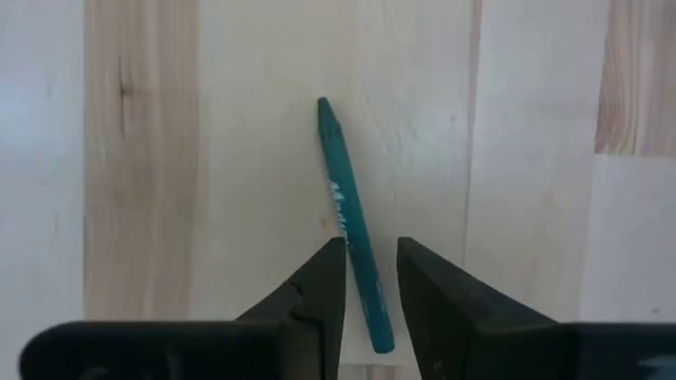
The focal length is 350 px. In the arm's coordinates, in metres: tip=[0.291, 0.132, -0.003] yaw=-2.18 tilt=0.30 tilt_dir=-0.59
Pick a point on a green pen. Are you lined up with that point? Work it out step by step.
Green pen: pixel (344, 201)
Where the gripper would land: (370, 247)
Error right in the image ≈ -0.009 m
Error up in the image ≈ 0.015 m
Image right, in the arm's axes = (cos(yaw), sin(yaw)) = (cos(-2.18), sin(-2.18)) = (-0.572, -0.820)
Image up, in the arm's axes = (-sin(yaw), cos(yaw)) = (0.820, -0.572)
Move = error right × image right + error up × image up = -0.009 × (-0.572, -0.820) + 0.015 × (0.820, -0.572) = (0.017, -0.001) m
Goal = tip + move = (0.291, 0.132) + (0.017, -0.001) = (0.308, 0.131) m
Distance to move = √(0.017² + (-0.001)²) = 0.017 m
Lined up (within 0.02 m)? 0.017 < 0.02, so yes
